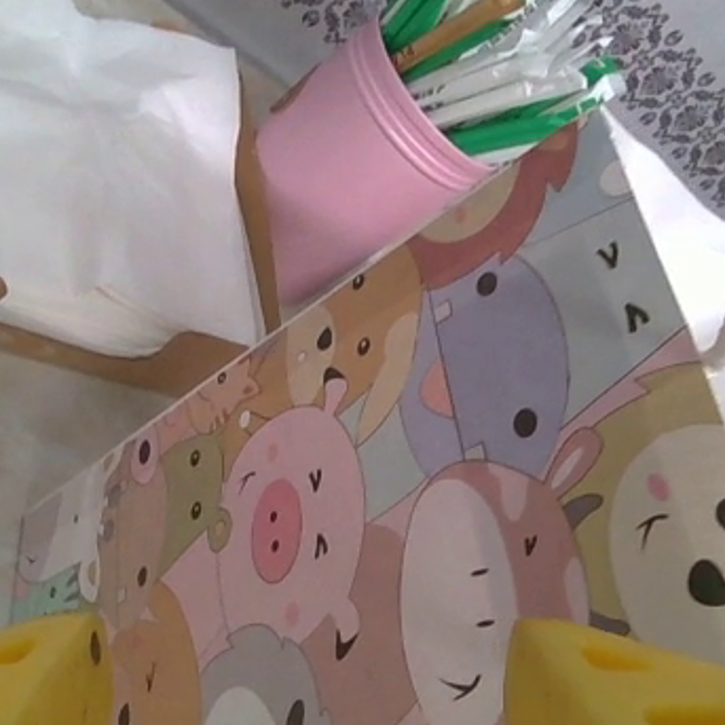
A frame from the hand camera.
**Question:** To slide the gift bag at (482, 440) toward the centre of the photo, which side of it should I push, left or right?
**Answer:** Right

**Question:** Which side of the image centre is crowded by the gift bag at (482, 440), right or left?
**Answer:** Right

